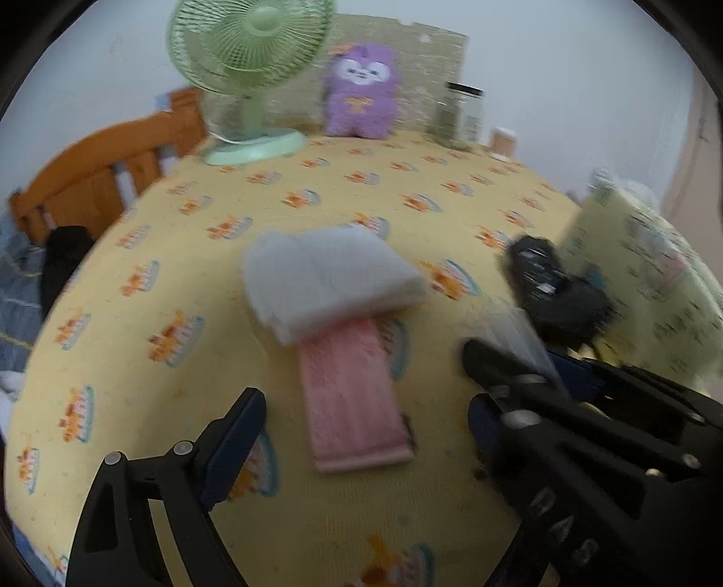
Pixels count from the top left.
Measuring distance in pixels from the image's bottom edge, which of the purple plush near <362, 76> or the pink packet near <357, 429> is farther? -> the purple plush
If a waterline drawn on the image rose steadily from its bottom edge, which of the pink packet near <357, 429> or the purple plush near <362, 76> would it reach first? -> the pink packet
